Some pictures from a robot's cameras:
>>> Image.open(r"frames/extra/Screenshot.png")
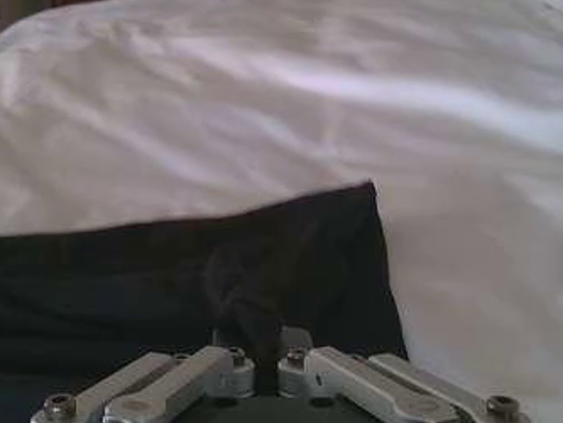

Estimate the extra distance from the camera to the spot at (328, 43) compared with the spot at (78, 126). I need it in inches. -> 4.9 inches
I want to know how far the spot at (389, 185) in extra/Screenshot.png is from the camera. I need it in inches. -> 18.1 inches
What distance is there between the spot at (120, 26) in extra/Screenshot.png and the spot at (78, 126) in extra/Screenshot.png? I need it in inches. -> 22.5 inches
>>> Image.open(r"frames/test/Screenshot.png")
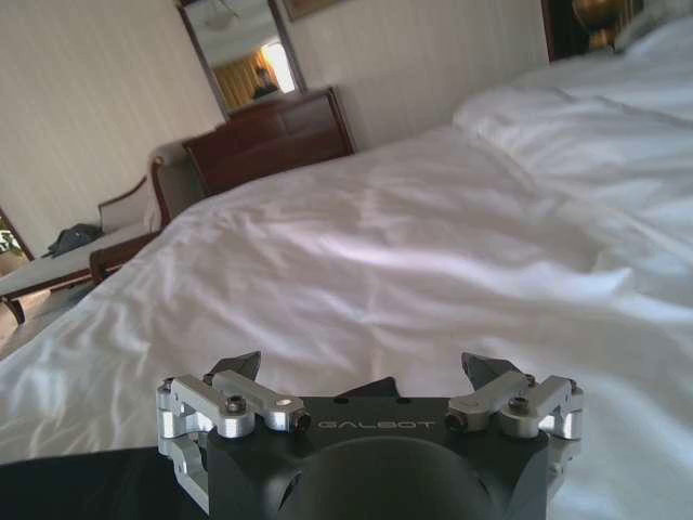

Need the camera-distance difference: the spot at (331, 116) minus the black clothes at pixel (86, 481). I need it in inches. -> 99.5 inches
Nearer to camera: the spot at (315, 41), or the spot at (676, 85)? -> The spot at (676, 85)
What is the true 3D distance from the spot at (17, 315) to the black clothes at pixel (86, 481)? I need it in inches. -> 154.1 inches
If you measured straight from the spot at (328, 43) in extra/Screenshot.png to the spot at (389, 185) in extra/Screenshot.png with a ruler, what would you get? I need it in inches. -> 14.5 inches
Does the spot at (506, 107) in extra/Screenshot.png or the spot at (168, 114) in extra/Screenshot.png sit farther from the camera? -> The spot at (168, 114) in extra/Screenshot.png
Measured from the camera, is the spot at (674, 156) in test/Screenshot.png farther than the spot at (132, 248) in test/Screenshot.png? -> Nope
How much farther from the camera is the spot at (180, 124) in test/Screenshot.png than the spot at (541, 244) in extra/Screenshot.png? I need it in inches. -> 121.6 inches
